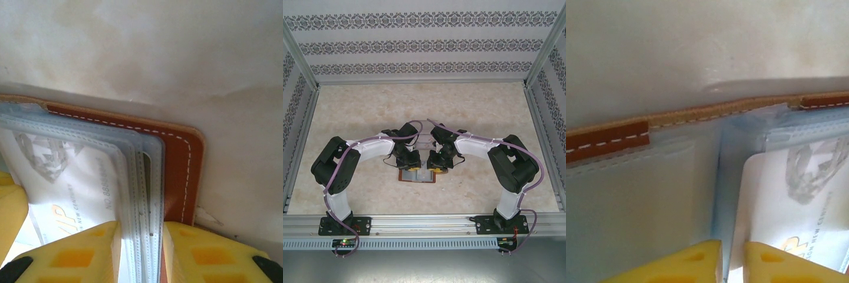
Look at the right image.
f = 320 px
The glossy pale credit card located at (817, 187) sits 3.2 centimeters from the gripper's fingertips.
